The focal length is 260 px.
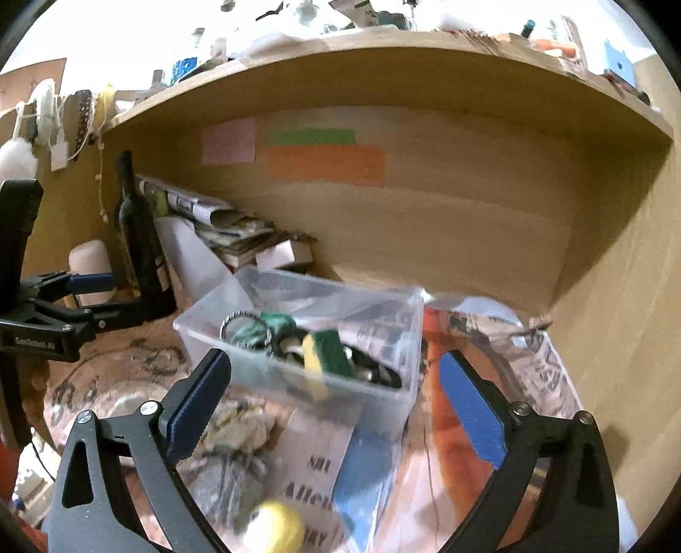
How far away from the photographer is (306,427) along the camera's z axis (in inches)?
8.80

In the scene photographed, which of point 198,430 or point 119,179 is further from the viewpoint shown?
point 119,179

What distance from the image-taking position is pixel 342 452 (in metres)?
0.20

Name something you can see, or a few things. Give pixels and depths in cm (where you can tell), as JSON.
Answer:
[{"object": "clear plastic box", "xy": [239, 336]}, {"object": "shelf", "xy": [384, 59], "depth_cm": 15.1}, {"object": "dark wine bottle", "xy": [136, 229], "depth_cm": 31.4}, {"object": "yellow soft ball", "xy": [277, 528]}, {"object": "yellow-and-green sponge", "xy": [324, 358], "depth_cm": 23.5}, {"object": "teal scrunchie", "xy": [273, 323], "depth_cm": 33.1}]

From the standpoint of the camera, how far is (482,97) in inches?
7.91

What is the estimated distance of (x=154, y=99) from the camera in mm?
205

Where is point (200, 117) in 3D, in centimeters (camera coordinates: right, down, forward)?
(-24.3, -28.1, 35.4)

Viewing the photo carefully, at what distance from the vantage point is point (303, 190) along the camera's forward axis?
42.4 cm

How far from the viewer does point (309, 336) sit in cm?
24.6

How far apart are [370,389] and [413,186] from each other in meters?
0.29

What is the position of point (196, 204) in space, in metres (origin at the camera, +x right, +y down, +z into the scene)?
(-0.221, -0.112, 0.353)

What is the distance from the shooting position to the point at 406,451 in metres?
0.20

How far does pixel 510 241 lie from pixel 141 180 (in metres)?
0.65

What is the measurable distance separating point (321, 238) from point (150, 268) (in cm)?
29.5

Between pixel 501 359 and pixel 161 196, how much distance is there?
59.3 centimetres

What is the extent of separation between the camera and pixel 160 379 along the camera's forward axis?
0.25 meters

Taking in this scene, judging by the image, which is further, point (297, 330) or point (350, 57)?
point (297, 330)

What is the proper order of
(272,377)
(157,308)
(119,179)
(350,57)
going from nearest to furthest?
(350,57), (272,377), (119,179), (157,308)
